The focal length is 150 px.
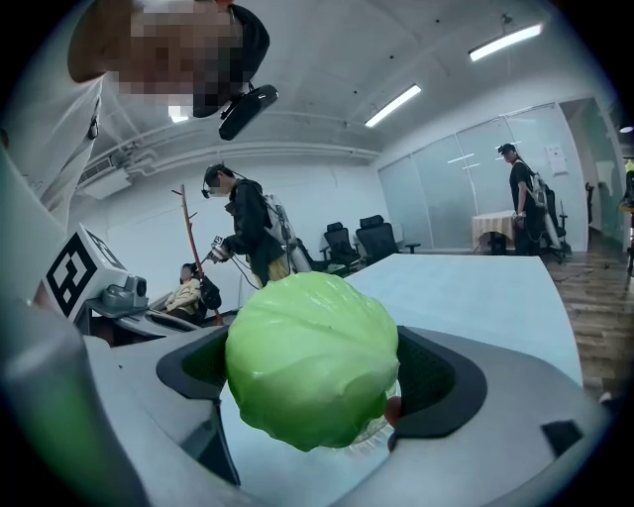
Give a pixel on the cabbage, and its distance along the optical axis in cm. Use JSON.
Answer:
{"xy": [311, 357], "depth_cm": 6.7}

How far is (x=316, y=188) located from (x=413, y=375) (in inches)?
124.98

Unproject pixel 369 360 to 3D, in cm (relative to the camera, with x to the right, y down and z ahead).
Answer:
(2.9, 5.8, 6.8)

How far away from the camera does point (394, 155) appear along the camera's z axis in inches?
115.72

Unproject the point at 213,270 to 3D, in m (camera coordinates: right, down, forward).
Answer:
(-1.676, 0.272, 2.170)

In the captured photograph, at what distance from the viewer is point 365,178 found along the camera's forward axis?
11.265ft

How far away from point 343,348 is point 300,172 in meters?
3.21

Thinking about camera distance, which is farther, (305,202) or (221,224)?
(305,202)

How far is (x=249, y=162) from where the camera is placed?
237.0cm

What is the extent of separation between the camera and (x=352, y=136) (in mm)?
3027

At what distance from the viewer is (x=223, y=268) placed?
87.85 inches

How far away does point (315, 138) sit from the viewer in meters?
2.66

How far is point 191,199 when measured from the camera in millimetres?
2004

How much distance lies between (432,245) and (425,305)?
3388 millimetres

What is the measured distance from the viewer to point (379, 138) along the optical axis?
3.06 metres

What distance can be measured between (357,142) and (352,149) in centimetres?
62.8

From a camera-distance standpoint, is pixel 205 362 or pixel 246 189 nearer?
pixel 205 362

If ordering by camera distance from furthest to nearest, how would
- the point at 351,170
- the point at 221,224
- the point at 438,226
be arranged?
1. the point at 351,170
2. the point at 438,226
3. the point at 221,224
